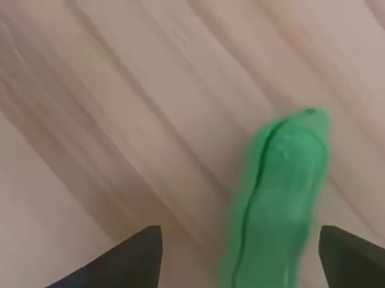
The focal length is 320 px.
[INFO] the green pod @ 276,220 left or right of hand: right
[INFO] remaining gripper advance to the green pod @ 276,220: 0.5 centimeters
